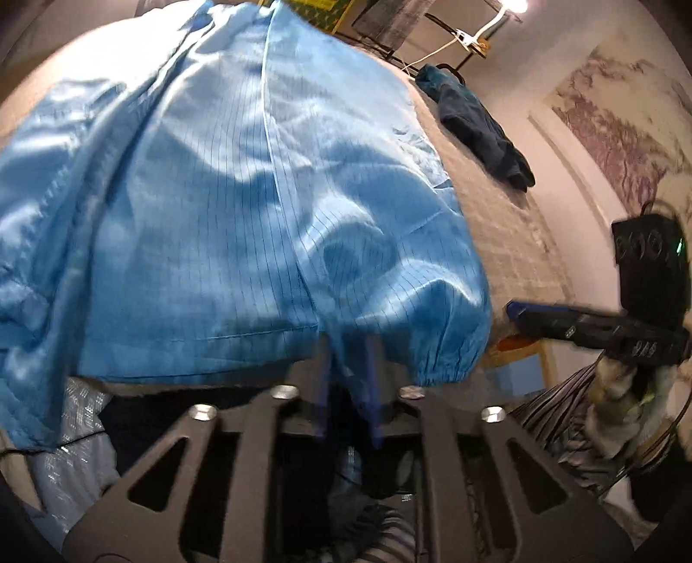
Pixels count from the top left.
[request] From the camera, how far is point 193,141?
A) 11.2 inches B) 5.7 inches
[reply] B
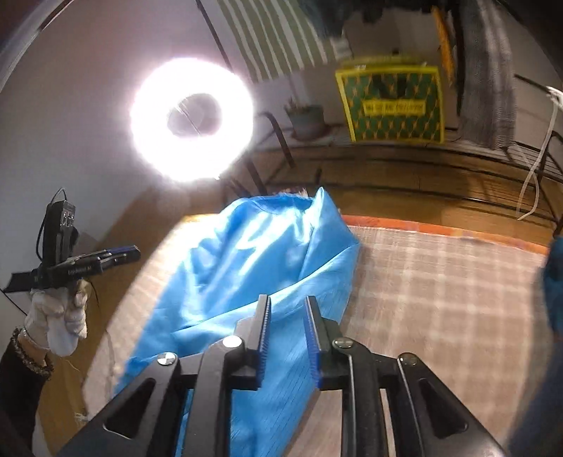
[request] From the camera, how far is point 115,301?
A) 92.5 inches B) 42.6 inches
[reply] B
